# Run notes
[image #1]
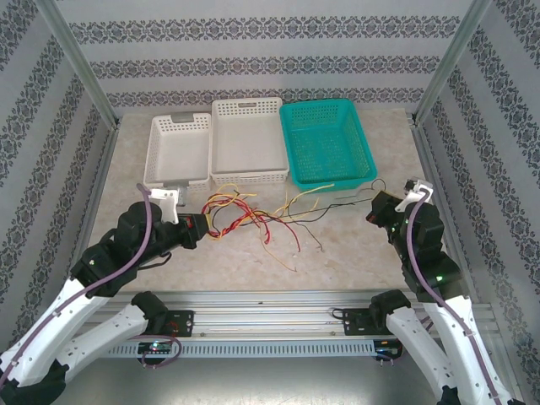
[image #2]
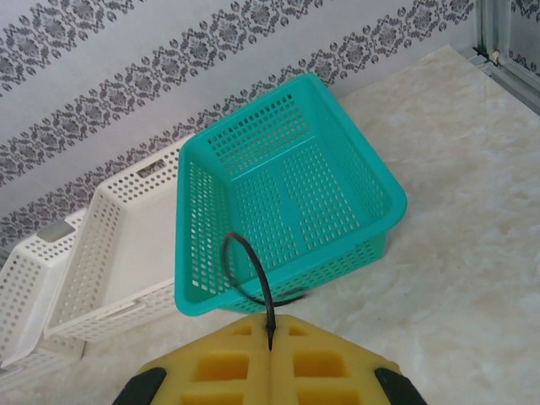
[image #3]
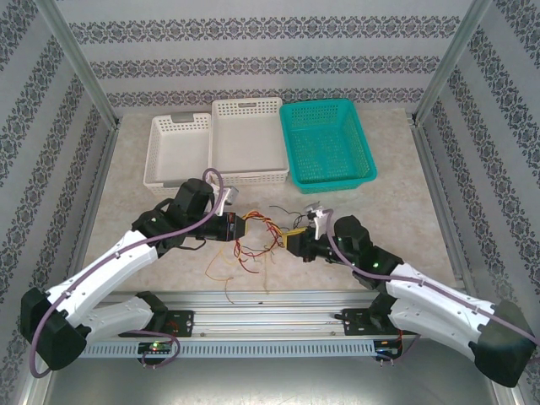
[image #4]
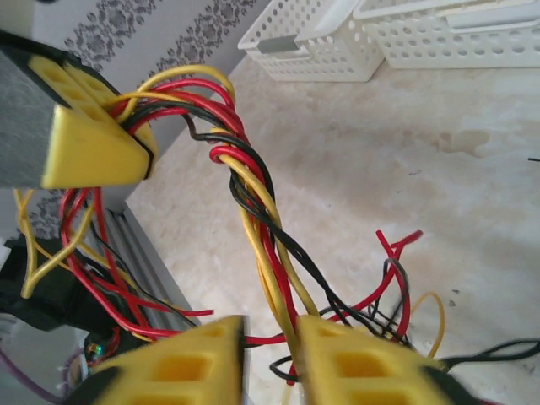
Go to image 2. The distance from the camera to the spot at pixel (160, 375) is 0.061m.
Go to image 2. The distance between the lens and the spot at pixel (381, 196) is 0.348m.
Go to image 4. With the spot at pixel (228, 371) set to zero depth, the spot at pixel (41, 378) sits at 0.419m.
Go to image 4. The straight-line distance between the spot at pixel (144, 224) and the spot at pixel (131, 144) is 0.433m.
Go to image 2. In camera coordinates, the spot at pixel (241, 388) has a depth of 0.058m.
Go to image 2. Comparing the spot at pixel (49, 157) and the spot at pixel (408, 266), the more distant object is the spot at pixel (49, 157).
